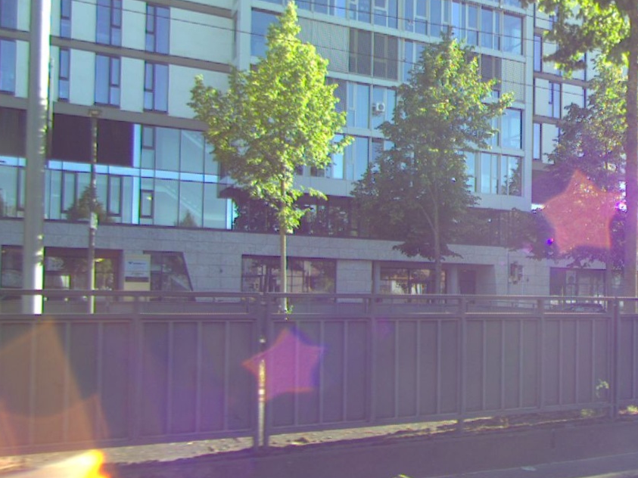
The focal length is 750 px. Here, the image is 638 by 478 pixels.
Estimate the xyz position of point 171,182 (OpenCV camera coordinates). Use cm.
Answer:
(-749, -280, 4187)

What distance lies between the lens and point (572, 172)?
3340 centimetres

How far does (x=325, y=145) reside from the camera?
18610 mm

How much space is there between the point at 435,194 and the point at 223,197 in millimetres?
14519

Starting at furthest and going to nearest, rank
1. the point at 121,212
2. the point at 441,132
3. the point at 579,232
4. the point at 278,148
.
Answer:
1. the point at 121,212
2. the point at 579,232
3. the point at 441,132
4. the point at 278,148

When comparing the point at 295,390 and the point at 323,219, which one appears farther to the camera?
the point at 323,219

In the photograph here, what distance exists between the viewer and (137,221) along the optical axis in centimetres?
4078

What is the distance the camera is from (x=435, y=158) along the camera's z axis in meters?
30.7

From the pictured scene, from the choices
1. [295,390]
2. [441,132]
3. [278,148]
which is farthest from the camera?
[441,132]

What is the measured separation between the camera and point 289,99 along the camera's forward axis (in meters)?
16.1

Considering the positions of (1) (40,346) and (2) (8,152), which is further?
(2) (8,152)

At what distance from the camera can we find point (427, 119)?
28907 millimetres

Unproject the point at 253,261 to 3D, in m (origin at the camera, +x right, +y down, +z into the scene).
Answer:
(-4.06, 1.45, 51.12)

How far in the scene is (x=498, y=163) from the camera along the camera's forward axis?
4551 centimetres

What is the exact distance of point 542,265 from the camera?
160ft

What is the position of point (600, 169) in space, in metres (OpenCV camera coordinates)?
(12.99, -3.16, 33.01)

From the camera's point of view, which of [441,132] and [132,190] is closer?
[441,132]

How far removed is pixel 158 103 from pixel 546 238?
21.2 meters

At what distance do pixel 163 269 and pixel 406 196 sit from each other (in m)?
15.3

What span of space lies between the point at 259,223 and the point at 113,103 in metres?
9.22

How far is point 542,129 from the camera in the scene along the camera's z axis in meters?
49.2

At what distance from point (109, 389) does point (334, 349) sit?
136 cm

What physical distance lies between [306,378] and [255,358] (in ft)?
1.49
